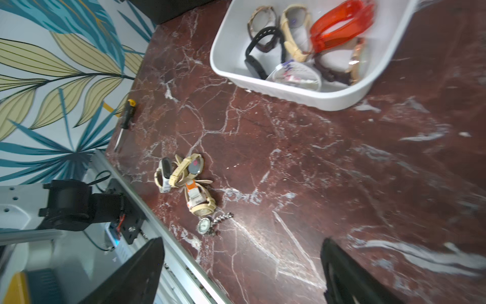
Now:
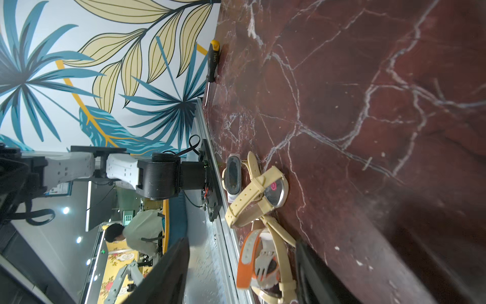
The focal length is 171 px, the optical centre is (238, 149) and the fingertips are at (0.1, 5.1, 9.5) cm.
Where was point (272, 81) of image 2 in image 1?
[186, 117]
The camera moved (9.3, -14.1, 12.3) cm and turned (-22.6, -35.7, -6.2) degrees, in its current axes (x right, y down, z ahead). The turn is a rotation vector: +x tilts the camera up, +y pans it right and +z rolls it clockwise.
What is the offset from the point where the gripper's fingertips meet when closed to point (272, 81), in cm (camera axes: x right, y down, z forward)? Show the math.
In image 1: (186, 117)
Lens distortion: small
Corrected for the turn = (186, 117) rotated by (22.6, 35.7, 6.2) degrees = (307, 33)
Shift in y = 33 - 81 = -48 px
Pixels from centre = 33 - 149 = -116 px
Depth = (focal length · move down - pixels from centre · move ahead) / shift = (171 · (-14.1) - (-116) · 12.3) / (-48) = (-2411.1 - (-1426.8)) / (-48) = -984.3 / (-48) = 20.5 cm
Right of the camera ≈ 4.0 cm
Down from the camera ≈ -7.6 cm
Offset = (right, down, depth) - fingertips = (4.0, -7.6, 20.5) - (0.1, 5.1, 9.5) = (3.9, -12.7, 11.0) cm
Would the fingertips close on that exact spot? no
